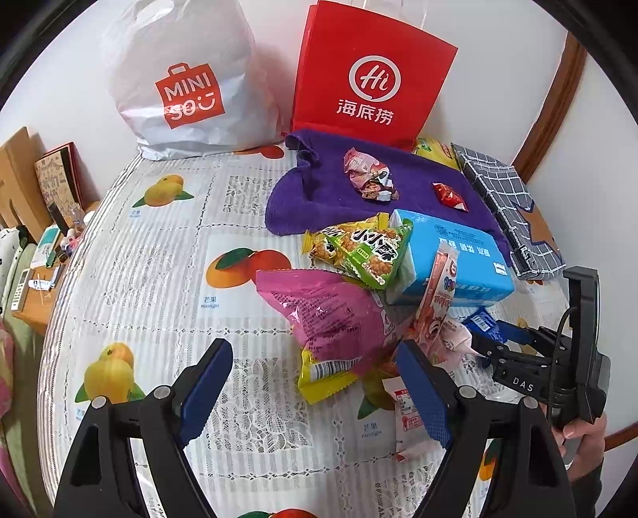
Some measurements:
Work out how far the purple towel at 319,187 is from the camera's viewpoint. Answer in cm.
Answer: Approx. 31.7 cm
Please report the distance between the lens and the green-and-yellow bag at 359,247. Answer in cm.
Answer: Approx. 17.7 cm
What depth would a depth sensor at the camera report for the tall pink stick pack at 438,287 (cm)?
Answer: Approx. 17.1 cm
how far away is the red paper bag at 371,79 from the camera in this shot
Answer in cm.
Answer: Approx. 28.0 cm
How far is the white plastic bag at 188,84 from where the picture was taken (cm)?
Answer: Approx. 21.7 cm
What distance separates the pink bag at 327,315 from the camera (cm)?
Answer: Approx. 15.5 cm
